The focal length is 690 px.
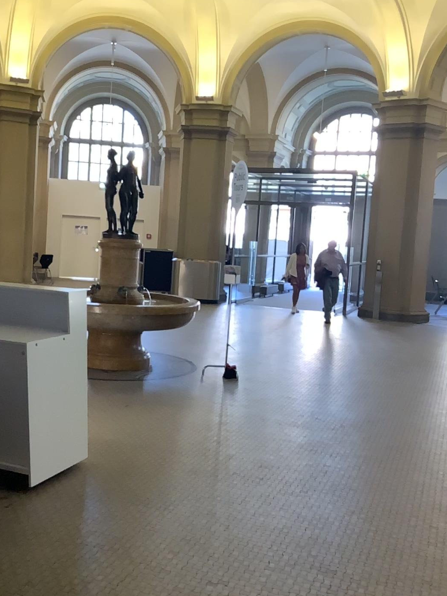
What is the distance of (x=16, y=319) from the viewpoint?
4700 mm

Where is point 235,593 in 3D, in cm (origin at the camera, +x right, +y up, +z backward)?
(5, -130, -311)

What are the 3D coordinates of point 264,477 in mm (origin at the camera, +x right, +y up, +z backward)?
(266, -1167, -4557)

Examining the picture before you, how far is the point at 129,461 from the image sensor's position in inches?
184

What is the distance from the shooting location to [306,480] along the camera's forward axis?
456cm

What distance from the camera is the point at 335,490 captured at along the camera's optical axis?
4444mm

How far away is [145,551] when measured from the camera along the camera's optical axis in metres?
3.41

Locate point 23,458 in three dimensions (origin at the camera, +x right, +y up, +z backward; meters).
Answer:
(-1.20, -0.96, -4.11)

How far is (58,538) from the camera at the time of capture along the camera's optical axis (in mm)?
3483

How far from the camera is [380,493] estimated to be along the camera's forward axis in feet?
14.6

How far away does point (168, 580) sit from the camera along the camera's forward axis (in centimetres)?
316

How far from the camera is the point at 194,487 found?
14.1 ft
